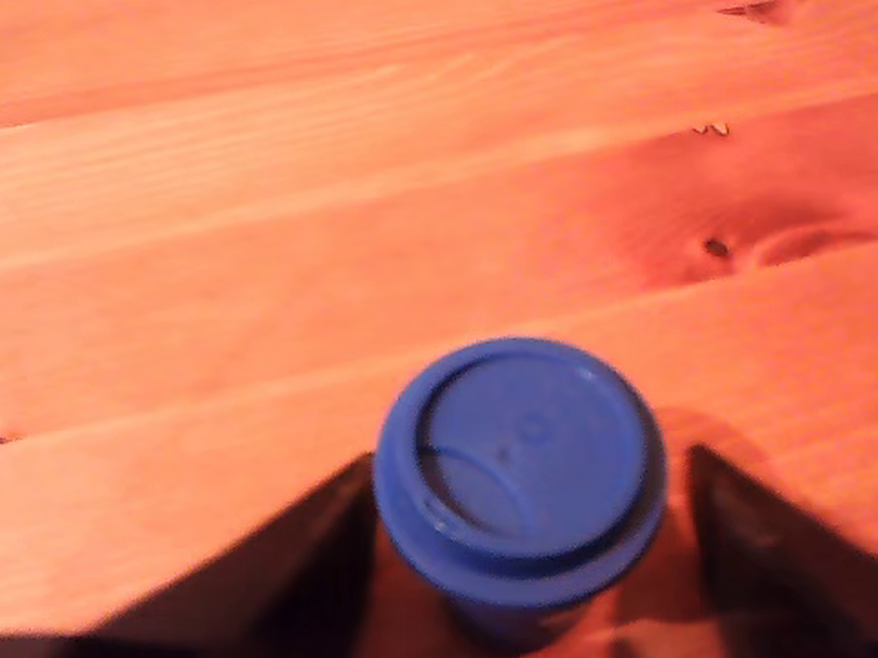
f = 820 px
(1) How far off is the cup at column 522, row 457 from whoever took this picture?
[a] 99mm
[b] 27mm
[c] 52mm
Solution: [a]
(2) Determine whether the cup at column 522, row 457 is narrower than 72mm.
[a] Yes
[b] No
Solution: [a]
